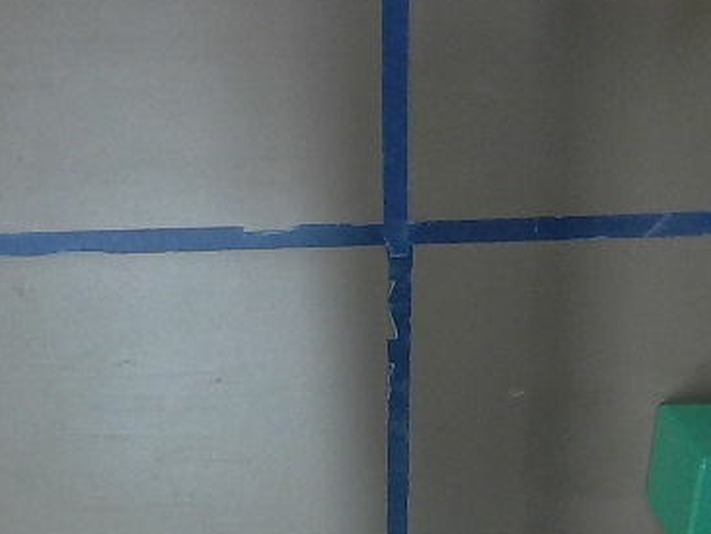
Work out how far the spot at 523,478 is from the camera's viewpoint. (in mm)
411
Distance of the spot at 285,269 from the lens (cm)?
37.7
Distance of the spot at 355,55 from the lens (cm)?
35.2
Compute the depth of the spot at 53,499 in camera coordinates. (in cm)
40.7
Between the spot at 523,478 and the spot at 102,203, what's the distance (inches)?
8.7
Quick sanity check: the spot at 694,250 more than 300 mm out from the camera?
yes
